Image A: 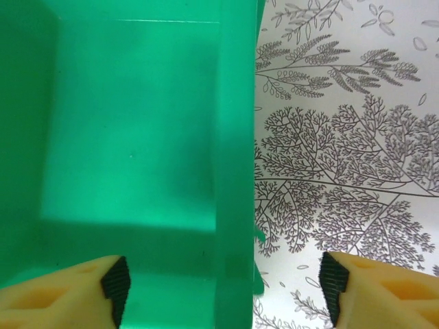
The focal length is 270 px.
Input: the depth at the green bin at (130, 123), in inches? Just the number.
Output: 5.9
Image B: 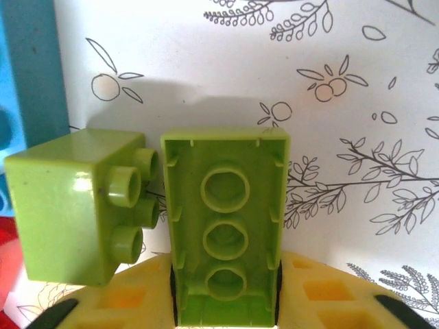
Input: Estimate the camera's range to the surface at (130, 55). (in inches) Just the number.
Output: 3.0
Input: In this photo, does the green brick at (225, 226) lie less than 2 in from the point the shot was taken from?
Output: No.
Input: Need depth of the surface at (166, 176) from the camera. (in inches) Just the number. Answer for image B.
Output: 2.8
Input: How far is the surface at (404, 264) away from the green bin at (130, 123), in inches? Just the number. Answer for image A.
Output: 6.6
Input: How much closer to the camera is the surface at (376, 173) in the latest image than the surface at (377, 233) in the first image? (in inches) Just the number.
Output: 2.4
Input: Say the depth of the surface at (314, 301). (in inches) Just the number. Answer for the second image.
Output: 2.4
